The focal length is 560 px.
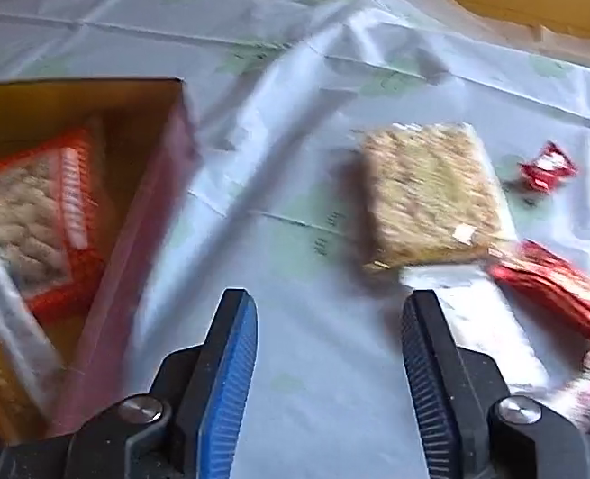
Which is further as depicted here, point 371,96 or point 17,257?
point 371,96

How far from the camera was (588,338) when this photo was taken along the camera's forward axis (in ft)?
0.82

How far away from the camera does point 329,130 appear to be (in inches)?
14.23

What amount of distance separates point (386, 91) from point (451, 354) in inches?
12.66

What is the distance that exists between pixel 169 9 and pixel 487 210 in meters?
0.37

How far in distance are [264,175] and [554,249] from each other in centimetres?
18.1

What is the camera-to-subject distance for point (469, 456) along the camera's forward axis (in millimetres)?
73

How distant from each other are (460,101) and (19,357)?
32.5 cm

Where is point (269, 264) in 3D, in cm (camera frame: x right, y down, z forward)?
(-1.3, 1.3, 29.5)

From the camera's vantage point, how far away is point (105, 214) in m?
0.30

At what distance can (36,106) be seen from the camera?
354 millimetres

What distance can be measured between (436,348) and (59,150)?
1.016ft

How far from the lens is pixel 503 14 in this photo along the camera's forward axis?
85.2 centimetres

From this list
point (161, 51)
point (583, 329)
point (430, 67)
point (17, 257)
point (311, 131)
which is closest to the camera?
point (583, 329)

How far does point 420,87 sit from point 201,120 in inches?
6.31

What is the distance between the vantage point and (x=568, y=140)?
1.159ft

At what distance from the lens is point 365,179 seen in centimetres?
33.1

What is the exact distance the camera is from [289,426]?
0.24m

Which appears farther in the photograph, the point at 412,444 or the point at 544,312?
the point at 544,312

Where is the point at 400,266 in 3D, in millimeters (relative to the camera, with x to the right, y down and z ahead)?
(54, 15, 281)

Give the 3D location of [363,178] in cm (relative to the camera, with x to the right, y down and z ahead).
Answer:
(4.1, -3.7, 33.3)

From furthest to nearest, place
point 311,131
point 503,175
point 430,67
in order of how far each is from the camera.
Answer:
point 430,67
point 311,131
point 503,175

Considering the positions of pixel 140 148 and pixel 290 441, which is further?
pixel 140 148
